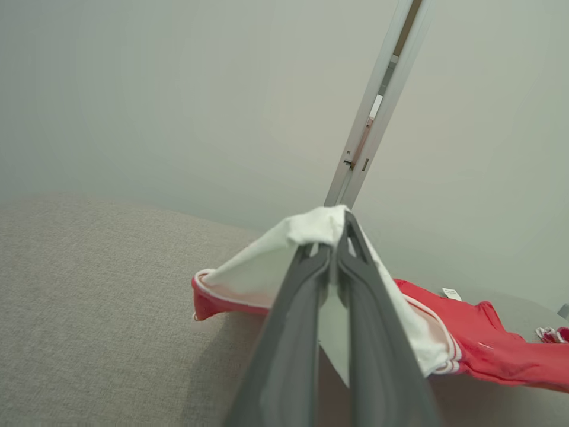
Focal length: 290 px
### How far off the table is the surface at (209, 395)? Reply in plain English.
Its height is 0.0 centimetres.

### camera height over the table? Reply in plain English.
The camera is at 24.4 centimetres.

